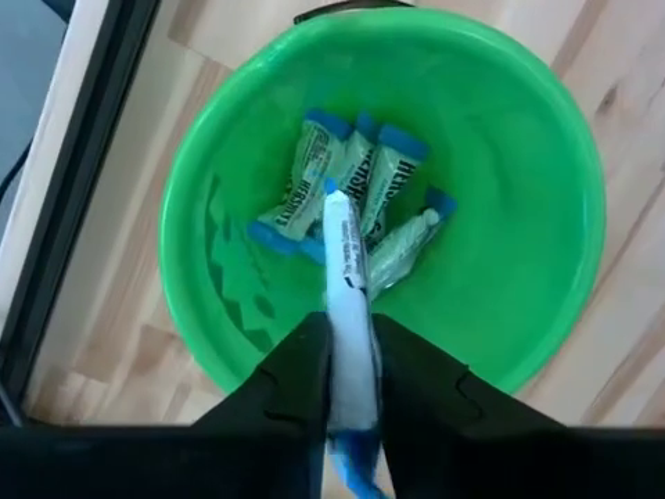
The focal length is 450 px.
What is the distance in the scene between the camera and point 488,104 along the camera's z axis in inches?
7.19

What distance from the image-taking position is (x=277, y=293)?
253 millimetres

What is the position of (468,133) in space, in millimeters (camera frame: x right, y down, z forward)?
(64, -55, 216)

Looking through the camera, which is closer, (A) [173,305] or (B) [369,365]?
(B) [369,365]

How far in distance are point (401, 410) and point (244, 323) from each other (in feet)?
0.44

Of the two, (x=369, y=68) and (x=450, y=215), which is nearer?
(x=369, y=68)

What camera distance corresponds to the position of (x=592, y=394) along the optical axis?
0.36 metres

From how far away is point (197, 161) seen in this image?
0.15 metres

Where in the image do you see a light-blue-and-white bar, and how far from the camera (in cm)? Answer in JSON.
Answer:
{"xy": [344, 290], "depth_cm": 10.4}

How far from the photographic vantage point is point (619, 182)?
317 millimetres

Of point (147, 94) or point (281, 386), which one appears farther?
point (147, 94)

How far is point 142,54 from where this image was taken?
255 millimetres

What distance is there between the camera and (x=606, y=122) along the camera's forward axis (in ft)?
1.00

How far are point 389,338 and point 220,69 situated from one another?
227 millimetres

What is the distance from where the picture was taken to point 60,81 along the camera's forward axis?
0.25 metres

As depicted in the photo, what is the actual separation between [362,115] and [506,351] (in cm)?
14.2

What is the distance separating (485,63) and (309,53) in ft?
0.20

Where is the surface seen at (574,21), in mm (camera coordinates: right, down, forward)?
(149, -141, 284)

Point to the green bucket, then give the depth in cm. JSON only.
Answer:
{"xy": [395, 208], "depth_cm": 28.2}
